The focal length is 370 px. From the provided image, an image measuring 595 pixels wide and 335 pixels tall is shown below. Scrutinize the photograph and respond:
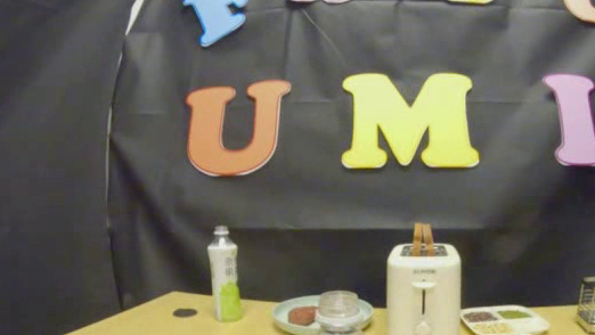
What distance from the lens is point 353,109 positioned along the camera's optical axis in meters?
0.954

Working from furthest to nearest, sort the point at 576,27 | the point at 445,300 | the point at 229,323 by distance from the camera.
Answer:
the point at 576,27 → the point at 229,323 → the point at 445,300

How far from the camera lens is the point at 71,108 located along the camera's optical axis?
3.084ft

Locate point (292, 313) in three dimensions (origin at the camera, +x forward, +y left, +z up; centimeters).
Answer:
(67.5, 1.9, -32.8)

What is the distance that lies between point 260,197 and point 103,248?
1.749 feet

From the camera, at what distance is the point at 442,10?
938 mm

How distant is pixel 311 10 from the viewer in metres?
1.047

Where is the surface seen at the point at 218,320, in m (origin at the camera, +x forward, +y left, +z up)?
(0.681, 0.175, -0.348)

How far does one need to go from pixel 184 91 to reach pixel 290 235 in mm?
605

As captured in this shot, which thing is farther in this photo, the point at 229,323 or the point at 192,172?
the point at 192,172

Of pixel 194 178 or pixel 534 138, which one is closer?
pixel 534 138

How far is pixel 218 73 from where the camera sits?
1.077m

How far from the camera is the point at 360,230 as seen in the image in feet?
2.842

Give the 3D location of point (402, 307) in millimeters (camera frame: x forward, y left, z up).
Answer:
(521, -162, -250)

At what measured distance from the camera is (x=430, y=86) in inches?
35.96

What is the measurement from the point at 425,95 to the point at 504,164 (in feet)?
0.952

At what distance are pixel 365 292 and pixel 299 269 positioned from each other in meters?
0.179

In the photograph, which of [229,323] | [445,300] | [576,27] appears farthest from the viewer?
[576,27]

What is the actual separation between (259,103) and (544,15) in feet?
2.986

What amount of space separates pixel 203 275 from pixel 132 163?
0.431 metres

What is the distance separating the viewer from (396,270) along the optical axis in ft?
1.760

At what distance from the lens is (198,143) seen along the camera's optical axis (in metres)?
1.033

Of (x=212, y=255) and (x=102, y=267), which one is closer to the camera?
(x=212, y=255)
